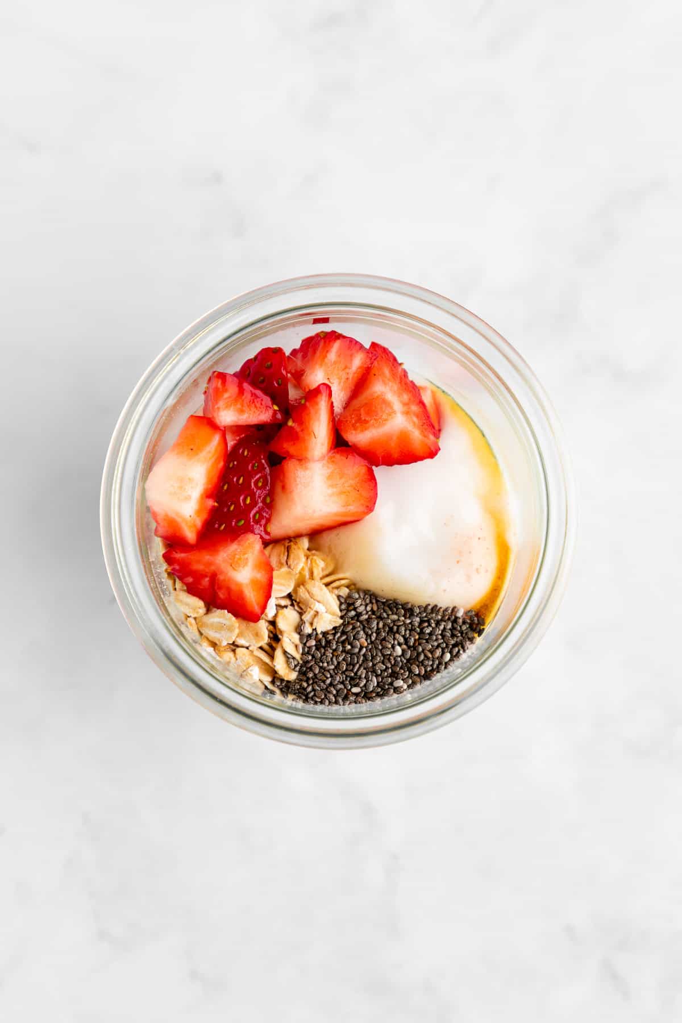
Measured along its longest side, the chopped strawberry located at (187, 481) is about 2.9cm.
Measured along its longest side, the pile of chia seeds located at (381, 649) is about 5.0cm.
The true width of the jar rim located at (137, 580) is 11.1cm.
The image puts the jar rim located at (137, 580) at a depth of 30.8cm.
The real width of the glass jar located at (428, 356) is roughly 11.0cm.
